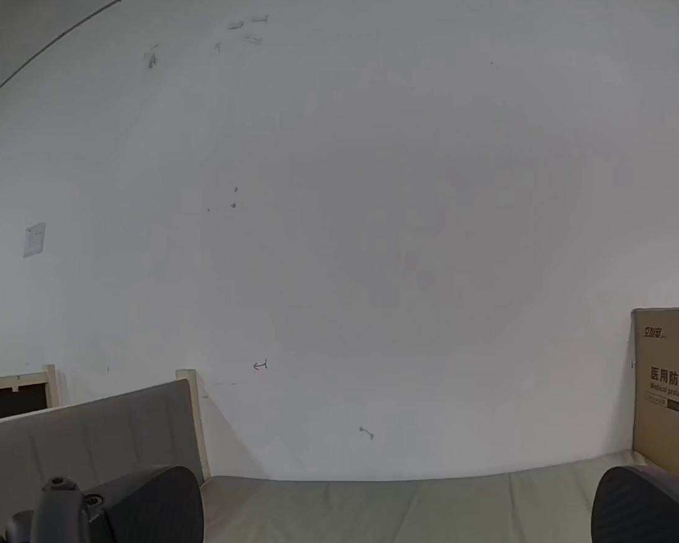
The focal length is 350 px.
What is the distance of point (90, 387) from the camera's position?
1229mm

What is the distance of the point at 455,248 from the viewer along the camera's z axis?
40.72 inches

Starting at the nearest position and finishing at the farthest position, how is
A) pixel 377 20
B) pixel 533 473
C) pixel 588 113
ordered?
pixel 533 473 → pixel 588 113 → pixel 377 20

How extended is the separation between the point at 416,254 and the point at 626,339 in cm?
77.5

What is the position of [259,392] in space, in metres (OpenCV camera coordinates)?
(-0.270, 0.390, 1.091)

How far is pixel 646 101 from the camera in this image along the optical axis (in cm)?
93.6

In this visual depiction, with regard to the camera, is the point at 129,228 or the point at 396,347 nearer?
the point at 396,347

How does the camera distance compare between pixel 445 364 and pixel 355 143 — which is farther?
pixel 355 143

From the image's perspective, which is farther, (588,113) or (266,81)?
(266,81)

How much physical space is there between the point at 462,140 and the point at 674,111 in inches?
39.42

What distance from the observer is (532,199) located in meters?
1.004

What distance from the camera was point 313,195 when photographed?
1148 mm

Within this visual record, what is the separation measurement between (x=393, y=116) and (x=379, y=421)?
1009 millimetres

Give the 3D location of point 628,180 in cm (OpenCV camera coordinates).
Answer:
(100.5, -36.1, 93.3)

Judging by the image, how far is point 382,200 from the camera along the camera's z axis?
110.1 centimetres

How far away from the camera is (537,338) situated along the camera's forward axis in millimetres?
945

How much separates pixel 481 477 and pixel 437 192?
912 mm

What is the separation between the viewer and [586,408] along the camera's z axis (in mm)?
873

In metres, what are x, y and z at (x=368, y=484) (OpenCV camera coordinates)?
(0.070, 0.655, 0.949)

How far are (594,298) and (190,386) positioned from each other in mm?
1381

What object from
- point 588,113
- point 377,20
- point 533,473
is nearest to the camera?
point 533,473

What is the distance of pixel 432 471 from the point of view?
37.23 inches

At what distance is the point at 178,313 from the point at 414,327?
823mm
